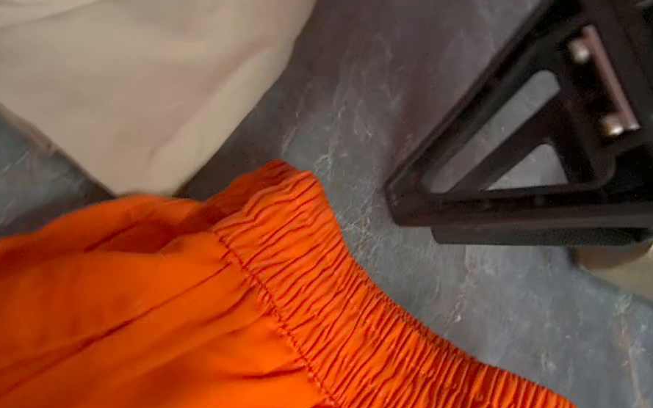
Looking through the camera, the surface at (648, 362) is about 29.8 centimetres away.
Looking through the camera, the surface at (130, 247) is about 17.4 centimetres away.
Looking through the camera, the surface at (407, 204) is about 17.1 centimetres away.
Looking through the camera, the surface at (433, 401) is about 18.1 centimetres away.
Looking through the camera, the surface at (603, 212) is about 13.6 centimetres away.
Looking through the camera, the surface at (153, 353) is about 15.8 centimetres away.
